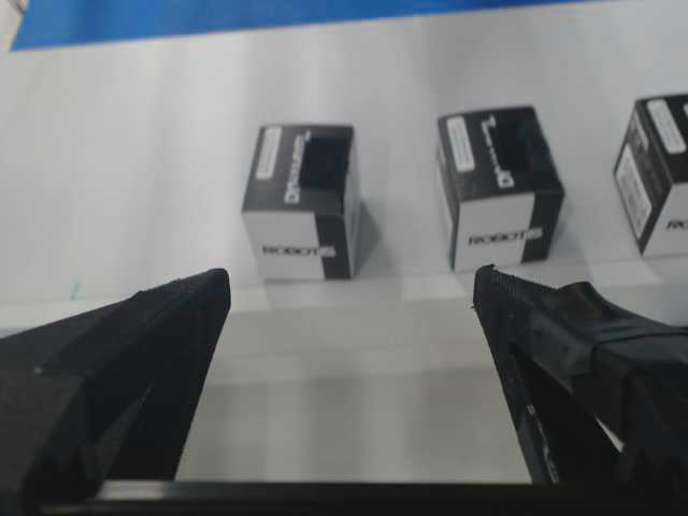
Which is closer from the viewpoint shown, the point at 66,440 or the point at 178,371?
the point at 66,440

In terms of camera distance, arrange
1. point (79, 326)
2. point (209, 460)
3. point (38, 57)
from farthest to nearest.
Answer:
point (38, 57)
point (209, 460)
point (79, 326)

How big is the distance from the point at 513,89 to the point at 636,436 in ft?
1.22

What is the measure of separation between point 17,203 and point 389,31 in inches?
10.37

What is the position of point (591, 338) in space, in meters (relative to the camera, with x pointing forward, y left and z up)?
(0.102, -0.037, -0.010)

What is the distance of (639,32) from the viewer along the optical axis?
1.484ft

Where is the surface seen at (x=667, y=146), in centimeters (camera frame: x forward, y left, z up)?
(32.1, -15.0, 5.6)

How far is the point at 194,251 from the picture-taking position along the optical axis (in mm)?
376

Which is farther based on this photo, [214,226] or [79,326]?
[214,226]

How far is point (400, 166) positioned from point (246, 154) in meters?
0.09

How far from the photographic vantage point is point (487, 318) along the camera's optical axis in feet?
0.50

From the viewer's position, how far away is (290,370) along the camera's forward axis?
1.312 feet

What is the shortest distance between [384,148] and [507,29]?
0.14m

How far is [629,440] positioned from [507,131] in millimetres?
259

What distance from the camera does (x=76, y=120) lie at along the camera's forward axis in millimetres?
451

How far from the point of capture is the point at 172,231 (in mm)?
386

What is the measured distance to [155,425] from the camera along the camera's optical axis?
0.12 meters

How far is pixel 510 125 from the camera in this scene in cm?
33.5

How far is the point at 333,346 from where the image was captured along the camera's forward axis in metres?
0.38

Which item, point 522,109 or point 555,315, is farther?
point 522,109

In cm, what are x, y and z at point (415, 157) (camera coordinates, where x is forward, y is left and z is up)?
(40.4, -4.4, 6.4)

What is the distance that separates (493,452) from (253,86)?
27.0cm

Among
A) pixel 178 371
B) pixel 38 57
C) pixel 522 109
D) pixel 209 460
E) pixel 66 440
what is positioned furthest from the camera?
pixel 38 57
